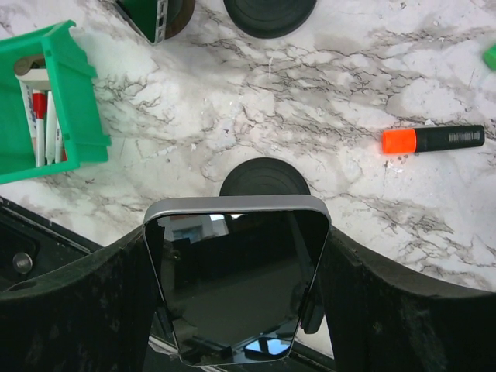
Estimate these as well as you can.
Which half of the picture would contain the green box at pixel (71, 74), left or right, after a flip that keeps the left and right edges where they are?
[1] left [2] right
1

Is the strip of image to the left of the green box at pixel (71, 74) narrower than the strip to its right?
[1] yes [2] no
1

